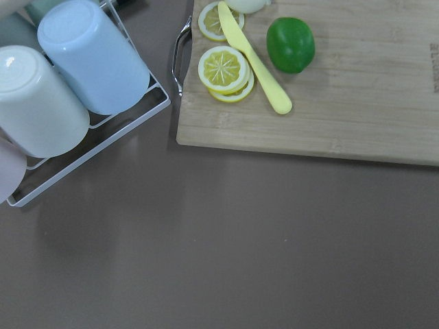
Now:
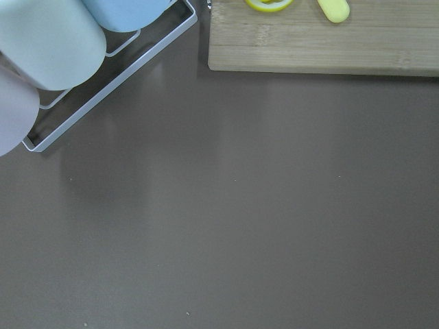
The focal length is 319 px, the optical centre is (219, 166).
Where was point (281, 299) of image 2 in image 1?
[263, 305]
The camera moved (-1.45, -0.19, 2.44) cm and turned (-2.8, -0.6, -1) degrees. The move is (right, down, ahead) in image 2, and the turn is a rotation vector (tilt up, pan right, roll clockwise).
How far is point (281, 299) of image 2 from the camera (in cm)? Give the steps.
Match in image 1: (263, 305)
Lens distortion: small
Without the rotation = (263, 305) rotated by (2.8, 0.6, 1) degrees = (263, 288)
Parallax in x = 263 − 281 = -18 px
Pixels from centre = 263 − 219 = 44 px
Depth = (focal length × move right − pixels from centre × move ahead) / parallax = (319 × (-1.45) − 44 × 2.44) / (-18) = (-462.55 − 107.36) / (-18) = -569.91 / (-18) = 31.7 cm
